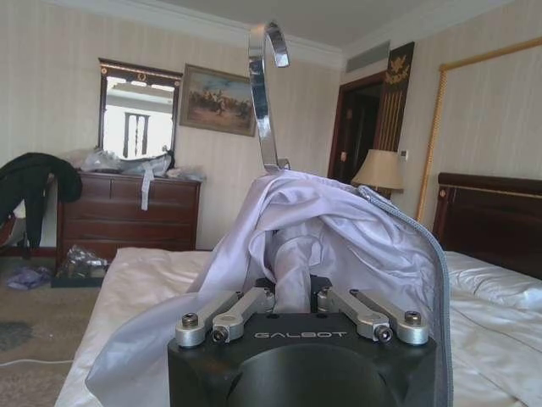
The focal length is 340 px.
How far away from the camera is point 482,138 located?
7.212ft

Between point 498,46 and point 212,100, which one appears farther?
point 212,100

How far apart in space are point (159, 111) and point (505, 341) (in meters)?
3.274

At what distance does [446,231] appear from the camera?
2.364 metres

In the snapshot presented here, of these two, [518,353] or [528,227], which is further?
[528,227]

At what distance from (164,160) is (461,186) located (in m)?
2.450

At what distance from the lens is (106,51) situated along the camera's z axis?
3137 millimetres

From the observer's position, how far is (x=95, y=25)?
3.077 metres

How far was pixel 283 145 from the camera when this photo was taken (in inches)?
152.91

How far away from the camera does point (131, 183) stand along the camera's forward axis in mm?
2940

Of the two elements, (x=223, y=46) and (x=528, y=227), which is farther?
(x=223, y=46)

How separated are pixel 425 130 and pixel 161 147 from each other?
2474mm

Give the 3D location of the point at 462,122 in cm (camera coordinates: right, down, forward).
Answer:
(134.7, -60.5, 234.5)

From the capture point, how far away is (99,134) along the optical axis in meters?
3.172

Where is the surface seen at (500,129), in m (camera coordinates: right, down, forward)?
(1.434, -0.496, 2.084)

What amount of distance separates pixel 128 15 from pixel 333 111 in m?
2.377

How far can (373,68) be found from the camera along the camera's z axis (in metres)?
3.369

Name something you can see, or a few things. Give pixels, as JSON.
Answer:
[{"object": "cloth", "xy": [331, 246]}, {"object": "hanger", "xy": [265, 94]}]
